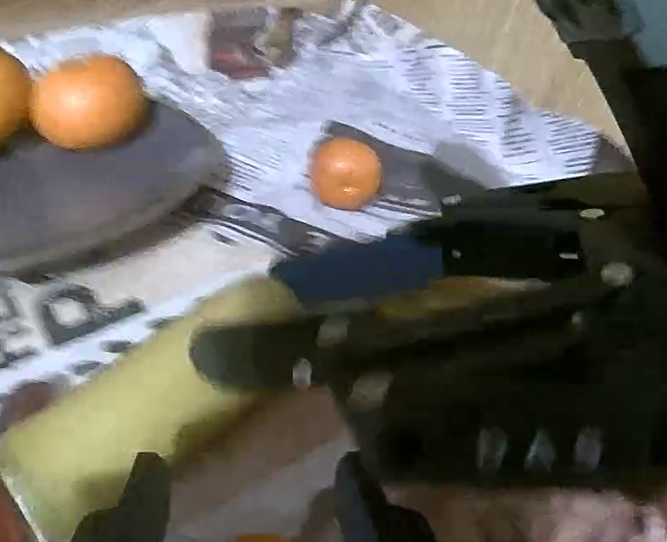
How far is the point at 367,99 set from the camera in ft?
1.323

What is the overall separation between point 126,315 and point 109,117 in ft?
0.391

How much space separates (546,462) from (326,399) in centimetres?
12.1

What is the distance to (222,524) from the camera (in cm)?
14.5

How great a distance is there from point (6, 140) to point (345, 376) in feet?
0.851

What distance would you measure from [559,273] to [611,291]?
0.051 metres

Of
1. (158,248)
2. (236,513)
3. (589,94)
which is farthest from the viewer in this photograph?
(589,94)

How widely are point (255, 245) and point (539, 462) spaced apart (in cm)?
18.7

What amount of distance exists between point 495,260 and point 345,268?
4.8 centimetres

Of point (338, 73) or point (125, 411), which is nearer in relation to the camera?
point (125, 411)

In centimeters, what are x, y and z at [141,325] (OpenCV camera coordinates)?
(-7.6, 2.1, 19.6)

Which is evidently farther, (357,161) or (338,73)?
(338,73)

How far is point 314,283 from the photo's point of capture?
174mm

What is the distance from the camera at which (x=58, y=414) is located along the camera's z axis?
12.5 centimetres

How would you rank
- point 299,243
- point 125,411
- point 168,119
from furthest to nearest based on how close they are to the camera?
1. point 168,119
2. point 299,243
3. point 125,411

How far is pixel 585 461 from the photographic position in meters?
0.071

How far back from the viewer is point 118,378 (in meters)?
0.135

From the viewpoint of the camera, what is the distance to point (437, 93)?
431 millimetres

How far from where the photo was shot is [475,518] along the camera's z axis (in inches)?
6.39

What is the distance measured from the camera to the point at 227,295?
0.165m

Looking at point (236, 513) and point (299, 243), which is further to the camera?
point (299, 243)

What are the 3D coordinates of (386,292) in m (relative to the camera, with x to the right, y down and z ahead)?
(0.017, 0.007, 0.167)

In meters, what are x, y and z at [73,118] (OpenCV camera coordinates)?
(-0.132, -0.084, 0.241)
